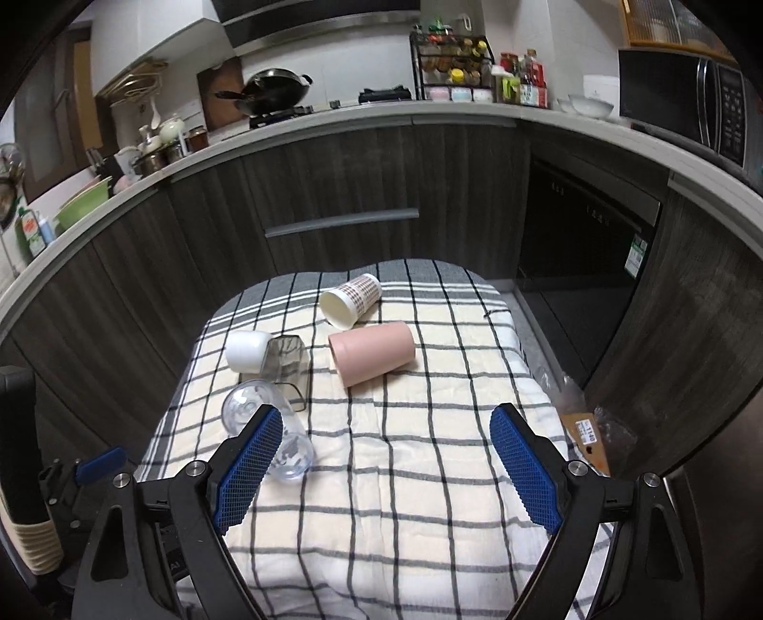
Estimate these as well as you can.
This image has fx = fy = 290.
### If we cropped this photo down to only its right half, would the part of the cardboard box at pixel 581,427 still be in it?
yes

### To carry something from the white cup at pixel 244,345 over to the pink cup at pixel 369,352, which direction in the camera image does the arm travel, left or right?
right

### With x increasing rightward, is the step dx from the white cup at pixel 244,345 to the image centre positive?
yes

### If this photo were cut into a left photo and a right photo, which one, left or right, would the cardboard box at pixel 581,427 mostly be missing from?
left

